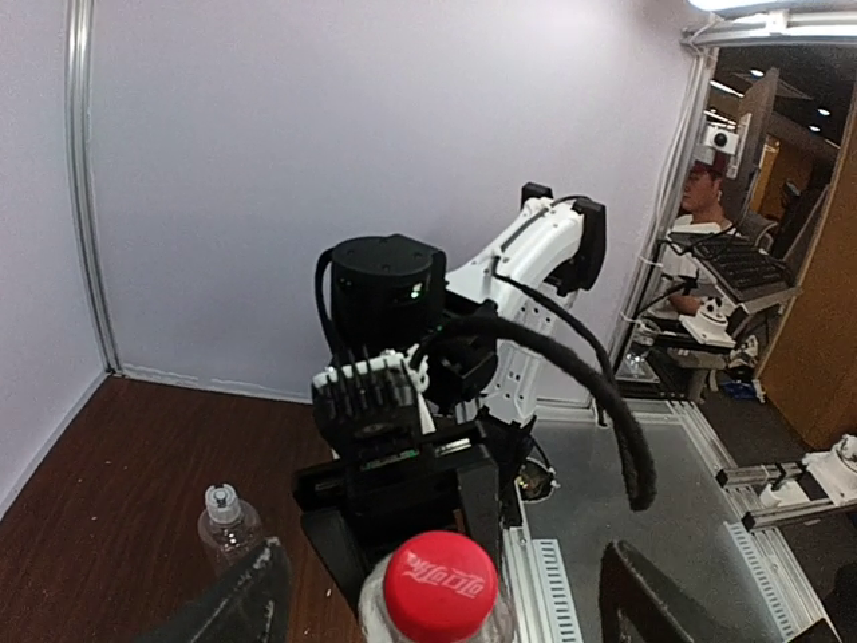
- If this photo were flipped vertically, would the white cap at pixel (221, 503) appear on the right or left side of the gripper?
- Left
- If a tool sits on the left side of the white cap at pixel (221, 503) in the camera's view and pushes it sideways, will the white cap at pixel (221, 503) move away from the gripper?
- No
